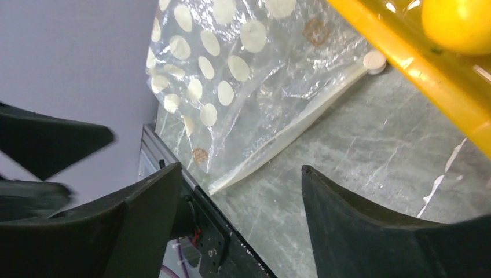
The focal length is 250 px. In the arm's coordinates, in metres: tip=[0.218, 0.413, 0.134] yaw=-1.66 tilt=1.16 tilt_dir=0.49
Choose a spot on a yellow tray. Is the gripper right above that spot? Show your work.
Yellow tray: pixel (450, 76)
Spot straight below the gripper: (347, 159)
Offset right in the picture ≈ 0.087 m
Offset up in the picture ≈ 0.047 m
Picture right, in the arm's axes = (cos(yaw), sin(yaw)) = (cos(-1.66), sin(-1.66)) = (-0.089, -0.996)
Picture up, in the arm's axes = (-sin(yaw), cos(yaw)) = (0.996, -0.089)
Move = offset right · picture right + offset up · picture up = 0.087 · (-0.089, -0.996) + 0.047 · (0.996, -0.089) = (0.039, -0.091) m
New position = tip + move = (0.218, 0.413) + (0.039, -0.091) = (0.257, 0.322) m
Length of the move = √(0.039² + (-0.091)²) = 0.099 m
Lined up (within 0.02 m)? 0.099 ≥ 0.02, so no
